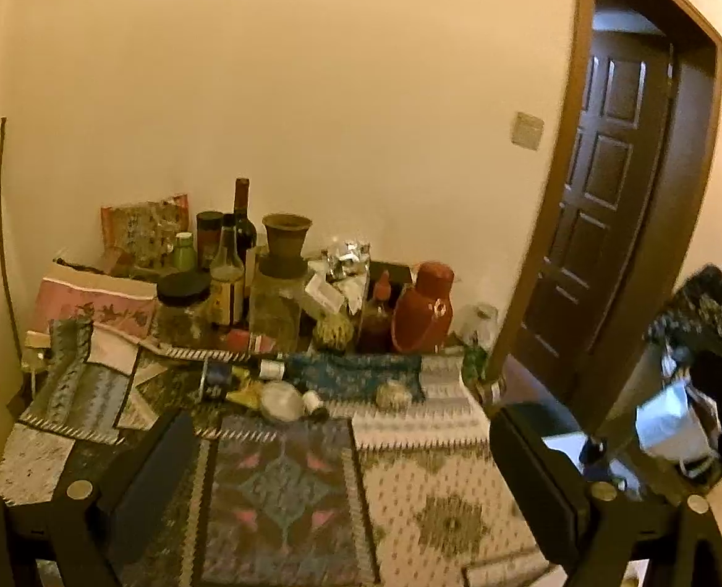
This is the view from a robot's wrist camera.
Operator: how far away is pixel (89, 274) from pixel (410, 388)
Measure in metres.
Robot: 0.650 m or so.
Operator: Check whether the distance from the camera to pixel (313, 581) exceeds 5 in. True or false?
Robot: true
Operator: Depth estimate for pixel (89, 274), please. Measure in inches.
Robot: 23.7 in.
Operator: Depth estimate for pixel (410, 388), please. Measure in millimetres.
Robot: That's 658 mm.
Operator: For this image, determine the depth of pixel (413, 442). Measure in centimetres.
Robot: Maybe 54.0 cm.
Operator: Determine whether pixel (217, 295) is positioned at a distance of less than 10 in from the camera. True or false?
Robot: false
